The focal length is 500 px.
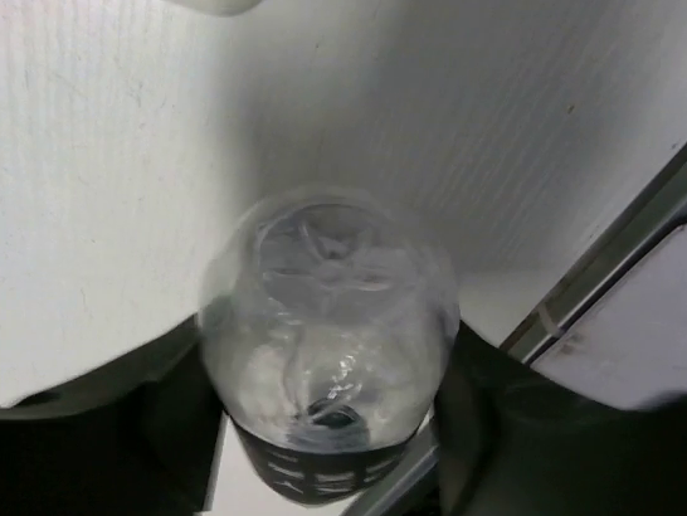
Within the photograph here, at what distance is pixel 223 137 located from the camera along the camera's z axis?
128mm

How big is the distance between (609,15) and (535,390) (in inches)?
3.34

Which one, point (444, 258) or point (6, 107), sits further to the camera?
point (444, 258)

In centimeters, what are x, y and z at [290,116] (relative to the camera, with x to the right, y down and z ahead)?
(-1.3, -3.6, 12.4)

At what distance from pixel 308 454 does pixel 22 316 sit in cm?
13.0

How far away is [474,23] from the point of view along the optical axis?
108mm

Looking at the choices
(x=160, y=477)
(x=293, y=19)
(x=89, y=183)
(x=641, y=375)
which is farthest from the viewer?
(x=641, y=375)

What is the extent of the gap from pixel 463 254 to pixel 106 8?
0.117m

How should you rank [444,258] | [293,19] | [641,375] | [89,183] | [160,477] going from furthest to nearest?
[641,375] > [444,258] > [89,183] > [293,19] > [160,477]

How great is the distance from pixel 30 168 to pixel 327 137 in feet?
0.267

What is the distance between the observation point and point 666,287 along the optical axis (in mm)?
165

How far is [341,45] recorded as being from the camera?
0.111m

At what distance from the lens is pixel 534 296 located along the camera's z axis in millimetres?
174

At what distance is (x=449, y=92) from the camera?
0.120 meters

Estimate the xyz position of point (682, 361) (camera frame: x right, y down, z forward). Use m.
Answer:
(0.138, 0.042, 0.197)

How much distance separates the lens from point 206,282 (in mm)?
166

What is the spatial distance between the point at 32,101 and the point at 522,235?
0.459 feet

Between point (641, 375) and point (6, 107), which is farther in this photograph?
point (641, 375)

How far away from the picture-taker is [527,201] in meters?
0.144

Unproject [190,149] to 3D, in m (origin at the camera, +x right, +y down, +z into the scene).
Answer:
(-0.040, -0.029, 0.130)

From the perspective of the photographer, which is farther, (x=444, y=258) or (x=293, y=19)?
(x=444, y=258)

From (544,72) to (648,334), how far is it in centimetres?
12.0

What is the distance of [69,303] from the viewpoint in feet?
0.569
